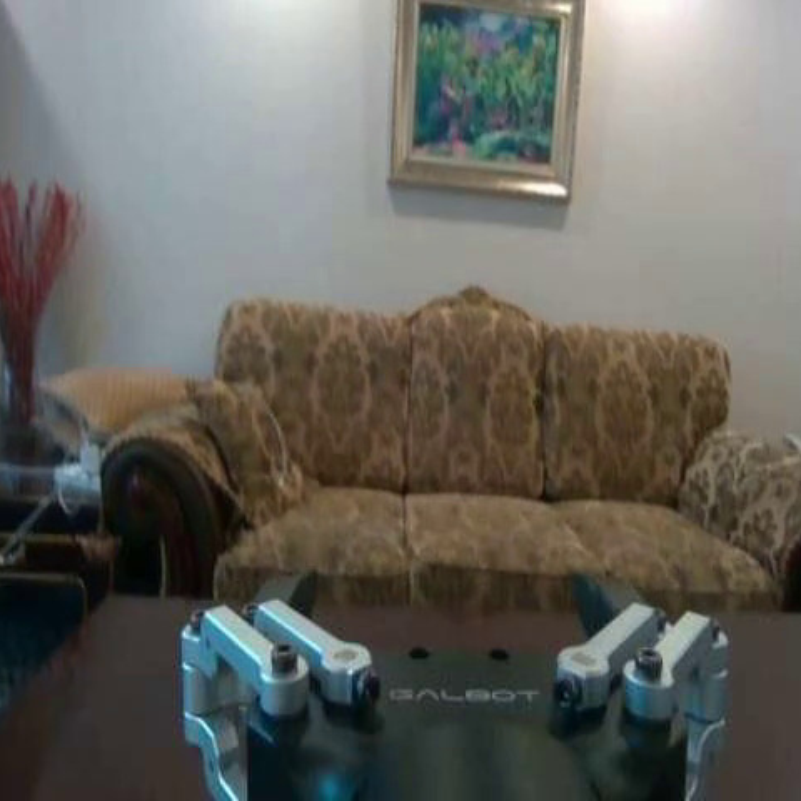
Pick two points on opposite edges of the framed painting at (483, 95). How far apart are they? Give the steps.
Physical size: about 76.8 cm
Edges: (393, 90), (576, 101)
Size in pixels = sqrt((576 - 393)^2 + (101 - 90)^2) = 183 px
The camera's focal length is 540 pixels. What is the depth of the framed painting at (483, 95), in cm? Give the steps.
Depth = focal length * physical size / size in pixels = 540 * 76.8 / 183 = 226.6 cm
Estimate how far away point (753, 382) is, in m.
2.44
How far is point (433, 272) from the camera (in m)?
2.33
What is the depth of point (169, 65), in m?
2.21
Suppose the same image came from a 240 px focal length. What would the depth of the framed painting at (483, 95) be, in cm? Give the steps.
Depth = focal length * physical size / size in pixels = 240 * 76.8 / 183 = 100.7 cm
